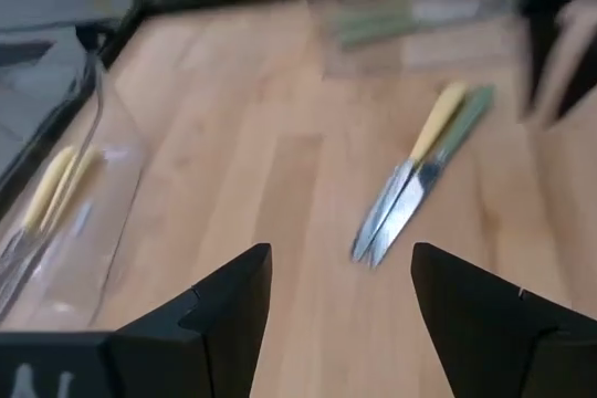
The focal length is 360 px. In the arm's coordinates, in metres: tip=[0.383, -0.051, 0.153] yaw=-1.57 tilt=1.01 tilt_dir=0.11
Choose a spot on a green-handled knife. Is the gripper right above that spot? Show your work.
Green-handled knife: at (420, 186)
Spot straight below the gripper: (365, 375)
Offset right in the image ≈ 0.062 m
Offset up in the image ≈ 0.148 m
Image right, in the arm's axes = (cos(yaw), sin(yaw)) = (cos(-1.57), sin(-1.57)) = (0.001, -1.000)
Image up, in the arm's axes = (-sin(yaw), cos(yaw)) = (1.000, 0.001)
Move = offset right × image right + offset up × image up = 0.062 × (0.001, -1.000) + 0.148 × (1.000, 0.001) = (0.148, -0.062) m
Target = tip + move = (0.383, -0.051) + (0.148, -0.062) = (0.531, -0.113) m
Distance to move = √(0.148² + (-0.062)²) = 0.160 m
Lined up (within 0.02 m)? 0.160 ≥ 0.02, so no
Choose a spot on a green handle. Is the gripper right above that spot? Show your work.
Green handle: at (479, 101)
Spot straight below the gripper: (365, 375)
Offset right in the image ≈ 0.134 m
Offset up in the image ≈ 0.239 m
Image right, in the arm's axes = (cos(yaw), sin(yaw)) = (cos(-1.57), sin(-1.57)) = (0.001, -1.000)
Image up, in the arm's axes = (-sin(yaw), cos(yaw)) = (1.000, 0.001)
Move = offset right × image right + offset up × image up = 0.134 × (0.001, -1.000) + 0.239 × (1.000, 0.001) = (0.239, -0.134) m
Target = tip + move = (0.383, -0.051) + (0.239, -0.134) = (0.622, -0.185) m
Distance to move = √(0.239² + (-0.134)²) = 0.274 m
Lined up (within 0.02 m)? 0.274 ≥ 0.02, so no
